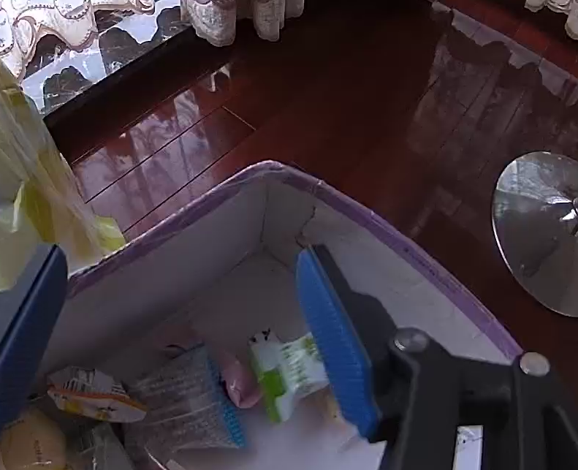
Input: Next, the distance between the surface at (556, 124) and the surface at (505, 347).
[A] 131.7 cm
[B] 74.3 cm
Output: A
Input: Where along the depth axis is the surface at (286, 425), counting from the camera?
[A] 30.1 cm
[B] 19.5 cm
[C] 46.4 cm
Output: A
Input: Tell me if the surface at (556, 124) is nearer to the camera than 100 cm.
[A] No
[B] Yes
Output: A
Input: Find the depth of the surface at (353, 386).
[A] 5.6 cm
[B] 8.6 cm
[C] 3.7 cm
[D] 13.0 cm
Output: B
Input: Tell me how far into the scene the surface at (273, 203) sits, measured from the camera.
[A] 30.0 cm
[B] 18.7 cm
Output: A
